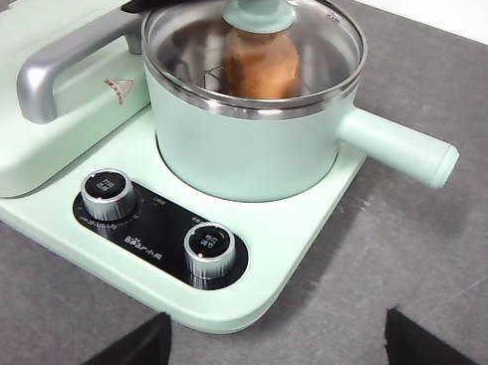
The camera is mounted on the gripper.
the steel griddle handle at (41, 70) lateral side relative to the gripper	Left.
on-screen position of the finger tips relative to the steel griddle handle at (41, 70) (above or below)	Below.
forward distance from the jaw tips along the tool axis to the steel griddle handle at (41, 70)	217 mm.
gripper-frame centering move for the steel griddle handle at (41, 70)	160 mm to the left, 55 mm up.
